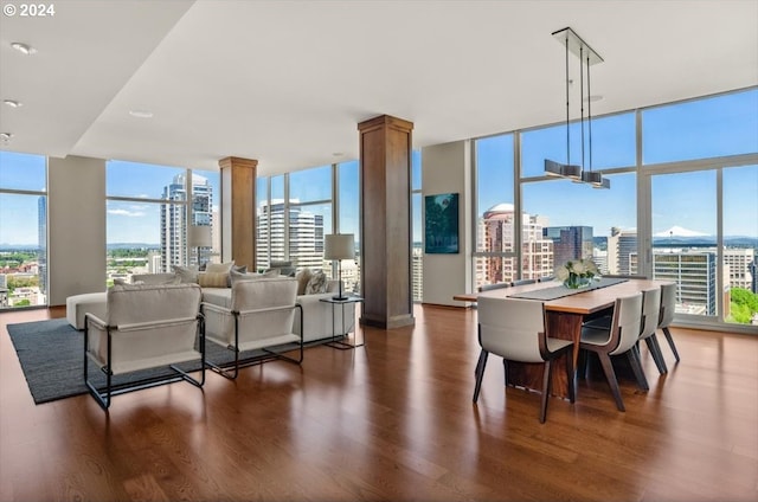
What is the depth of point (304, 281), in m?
5.23
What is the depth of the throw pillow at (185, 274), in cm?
610.7
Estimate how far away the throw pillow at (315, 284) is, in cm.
517.6
